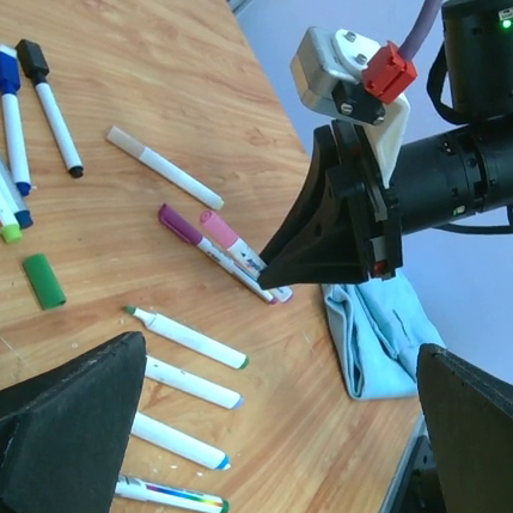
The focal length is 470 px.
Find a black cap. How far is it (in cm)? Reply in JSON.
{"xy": [32, 62], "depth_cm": 31.7}
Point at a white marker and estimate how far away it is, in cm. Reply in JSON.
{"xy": [126, 142], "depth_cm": 36.9}
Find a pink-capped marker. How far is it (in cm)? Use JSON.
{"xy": [169, 215], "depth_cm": 37.3}
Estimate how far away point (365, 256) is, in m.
0.310
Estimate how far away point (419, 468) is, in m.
0.533
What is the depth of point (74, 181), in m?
0.317
